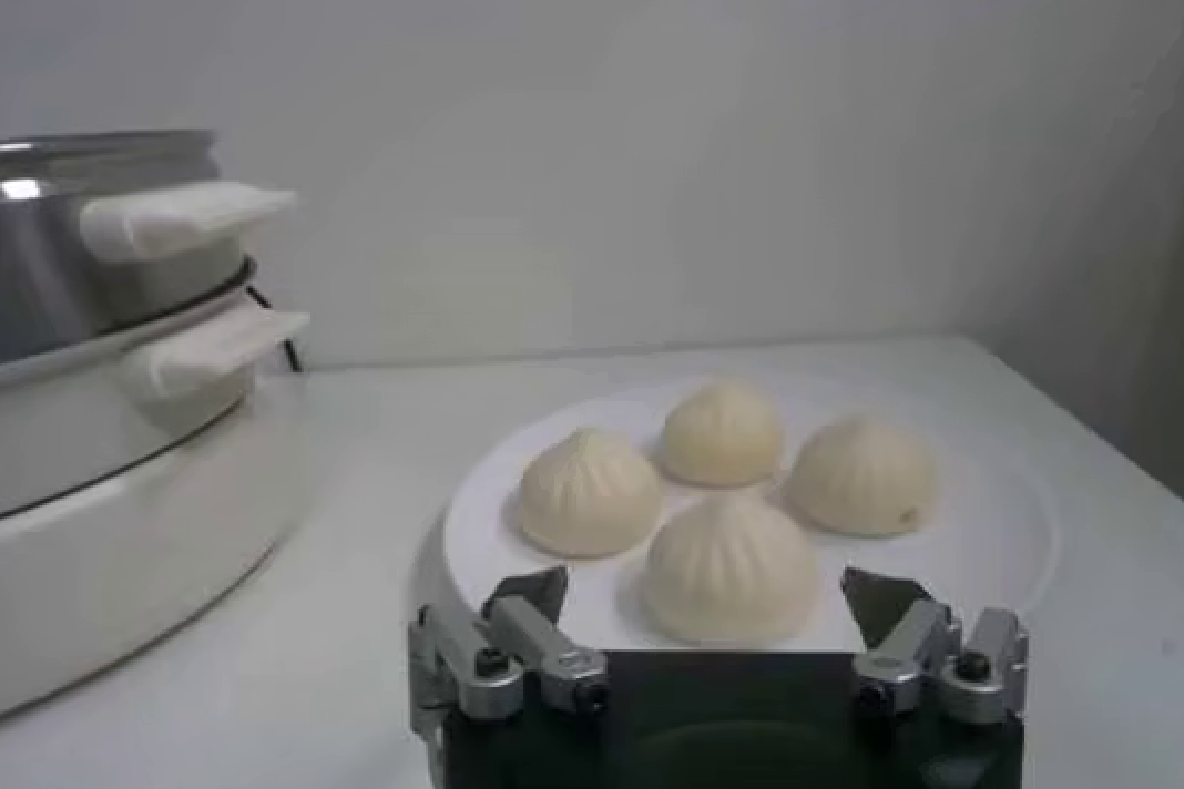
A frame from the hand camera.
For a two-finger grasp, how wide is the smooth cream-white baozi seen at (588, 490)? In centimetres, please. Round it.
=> 7
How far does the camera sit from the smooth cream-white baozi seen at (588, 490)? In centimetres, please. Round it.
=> 37
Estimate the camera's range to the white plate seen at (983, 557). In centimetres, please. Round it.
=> 36
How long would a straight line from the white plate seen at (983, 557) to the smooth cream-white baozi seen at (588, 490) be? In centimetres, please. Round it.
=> 20
